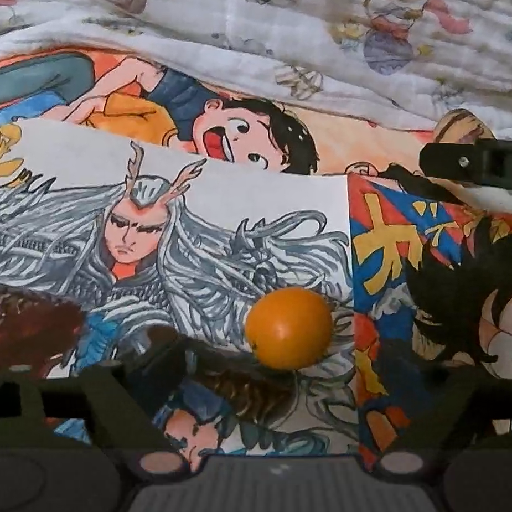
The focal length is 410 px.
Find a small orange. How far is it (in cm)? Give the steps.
Location: (289, 328)
Edge pixels: (244, 329), (333, 329)
Apparent span = 333 − 244 = 89 px
True span ≈ 3.5 cm
Distance from the camera = focal length × true span ÷ apparent span = 410 × 3.5 ÷ 89 = 16.1 cm
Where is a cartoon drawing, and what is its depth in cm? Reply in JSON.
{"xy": [144, 226], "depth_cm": 19.6}
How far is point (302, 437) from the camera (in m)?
0.153
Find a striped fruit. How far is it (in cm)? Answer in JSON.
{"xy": [460, 123], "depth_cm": 25.4}
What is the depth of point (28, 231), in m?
0.173
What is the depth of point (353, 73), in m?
0.265
